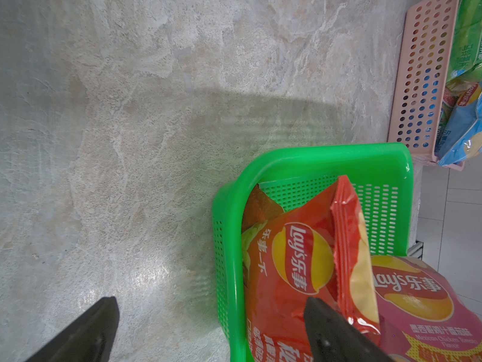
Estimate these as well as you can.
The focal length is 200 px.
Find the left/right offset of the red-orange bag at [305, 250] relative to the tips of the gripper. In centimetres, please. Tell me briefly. Estimate: 5.9 centimeters to the right.
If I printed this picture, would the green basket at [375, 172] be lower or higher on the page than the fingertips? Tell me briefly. The green basket at [375, 172] is higher in the picture.
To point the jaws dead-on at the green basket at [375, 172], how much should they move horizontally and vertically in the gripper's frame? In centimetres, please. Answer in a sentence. It's 29.0 centimeters to the right and 4.8 centimeters down in the gripper's frame.
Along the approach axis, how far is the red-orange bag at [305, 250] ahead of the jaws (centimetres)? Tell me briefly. The red-orange bag at [305, 250]: 3.5 centimeters.
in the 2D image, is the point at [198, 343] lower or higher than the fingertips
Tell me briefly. In the 2D image, the point at [198, 343] appears lower than the fingertips.
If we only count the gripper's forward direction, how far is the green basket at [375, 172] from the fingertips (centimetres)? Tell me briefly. 26.9 centimeters forward.
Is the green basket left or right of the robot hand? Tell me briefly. I'm going with right.
